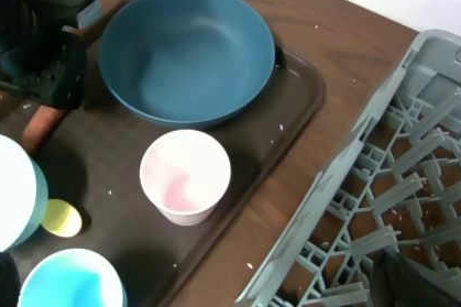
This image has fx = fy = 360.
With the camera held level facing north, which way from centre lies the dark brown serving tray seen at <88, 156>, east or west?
west
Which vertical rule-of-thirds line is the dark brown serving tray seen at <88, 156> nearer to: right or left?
left
